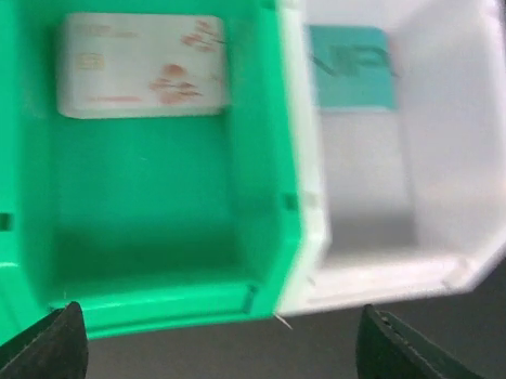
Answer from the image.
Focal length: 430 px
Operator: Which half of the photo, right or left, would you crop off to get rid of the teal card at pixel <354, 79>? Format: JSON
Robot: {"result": "right"}
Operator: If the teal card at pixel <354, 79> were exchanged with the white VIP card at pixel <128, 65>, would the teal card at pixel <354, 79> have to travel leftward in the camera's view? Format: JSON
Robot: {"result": "yes"}
